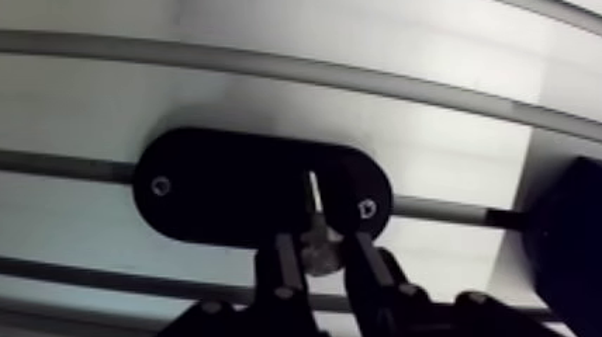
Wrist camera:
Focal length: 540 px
What's the z-distance of the surface at <397, 84> from the camera?
[1] 0.472 m [2] 0.221 m [3] 1.011 m [4] 2.164 m
2
How far away from the viewer does the surface at <577, 295> sit?
[1] 1.877 m [2] 0.220 m [3] 0.919 m [4] 0.450 m
2
So how far away from us is the surface at <341, 326> in this picture?
[1] 0.244 m [2] 0.131 m [3] 0.453 m
1
depth check: the surface at <211, 61> beyond the surface at <314, 228>?
[1] Yes [2] No
1
